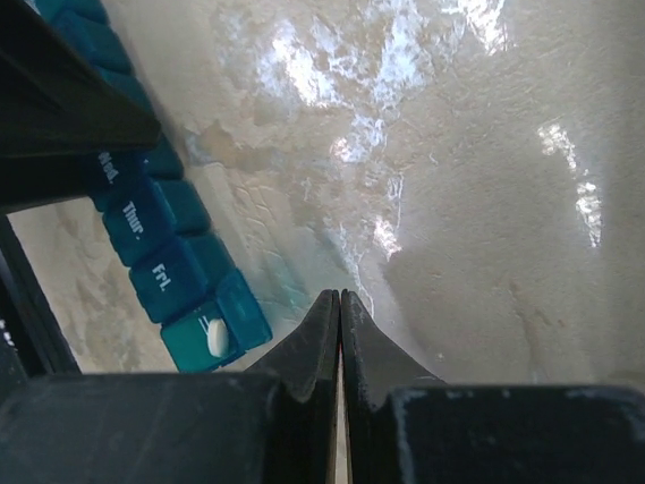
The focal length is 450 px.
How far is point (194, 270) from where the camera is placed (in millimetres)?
188

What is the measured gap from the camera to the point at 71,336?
0.26m

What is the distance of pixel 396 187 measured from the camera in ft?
0.57

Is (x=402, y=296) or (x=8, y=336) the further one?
(x=8, y=336)

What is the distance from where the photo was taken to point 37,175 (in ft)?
0.66

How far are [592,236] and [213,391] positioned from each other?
0.15 meters

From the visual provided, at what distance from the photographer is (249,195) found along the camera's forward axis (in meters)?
0.20

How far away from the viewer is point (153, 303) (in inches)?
7.84

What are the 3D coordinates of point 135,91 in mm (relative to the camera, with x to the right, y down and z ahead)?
(-87, -71, 212)

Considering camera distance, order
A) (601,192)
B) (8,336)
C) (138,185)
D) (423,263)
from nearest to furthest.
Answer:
(601,192) → (423,263) → (138,185) → (8,336)

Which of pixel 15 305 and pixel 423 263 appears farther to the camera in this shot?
pixel 15 305

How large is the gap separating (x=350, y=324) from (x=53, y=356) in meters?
0.25

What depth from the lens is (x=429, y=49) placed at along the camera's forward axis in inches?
6.45

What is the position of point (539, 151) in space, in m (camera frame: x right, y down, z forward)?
(0.076, -0.032, 0.153)

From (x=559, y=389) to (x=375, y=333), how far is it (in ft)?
0.23

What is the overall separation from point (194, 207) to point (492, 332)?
13.7 cm

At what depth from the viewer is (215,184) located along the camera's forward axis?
0.21 metres

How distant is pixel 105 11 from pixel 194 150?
0.09 meters

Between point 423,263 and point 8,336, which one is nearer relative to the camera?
point 423,263

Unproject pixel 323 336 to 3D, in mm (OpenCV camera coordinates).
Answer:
(0, 21, 101)

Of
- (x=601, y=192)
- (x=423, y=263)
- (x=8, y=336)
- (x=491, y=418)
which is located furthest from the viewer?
(x=8, y=336)

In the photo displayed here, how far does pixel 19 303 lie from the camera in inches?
11.28
